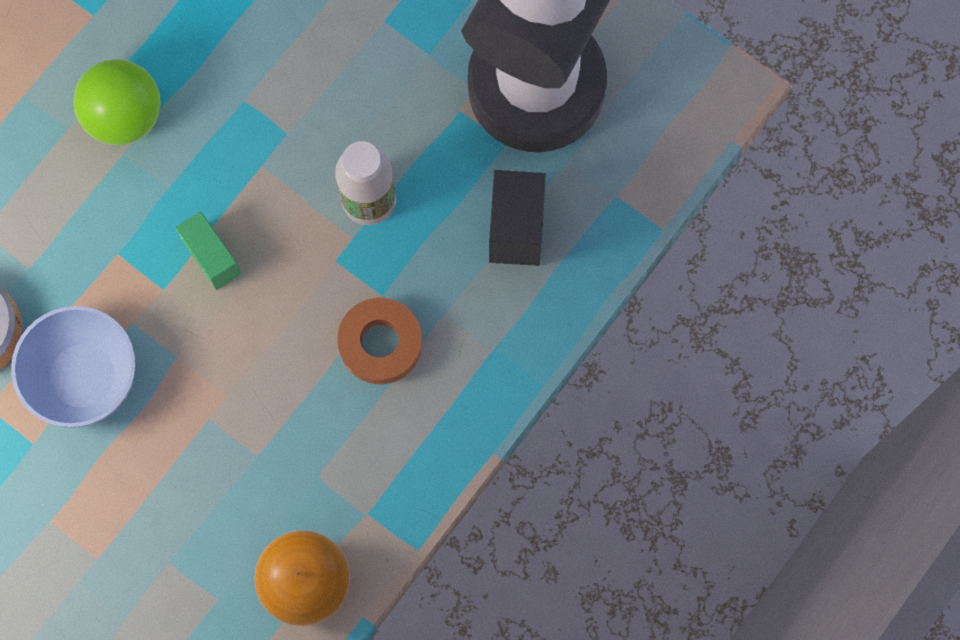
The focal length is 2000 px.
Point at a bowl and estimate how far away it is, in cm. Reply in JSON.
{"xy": [73, 367], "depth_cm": 163.9}
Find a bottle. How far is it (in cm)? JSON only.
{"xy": [365, 183], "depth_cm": 158.5}
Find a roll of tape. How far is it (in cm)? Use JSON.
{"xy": [368, 319], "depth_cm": 163.2}
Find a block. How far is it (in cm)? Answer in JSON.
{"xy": [517, 217], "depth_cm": 160.4}
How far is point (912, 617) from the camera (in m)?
1.13
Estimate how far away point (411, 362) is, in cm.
162.3
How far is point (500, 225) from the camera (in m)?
1.60
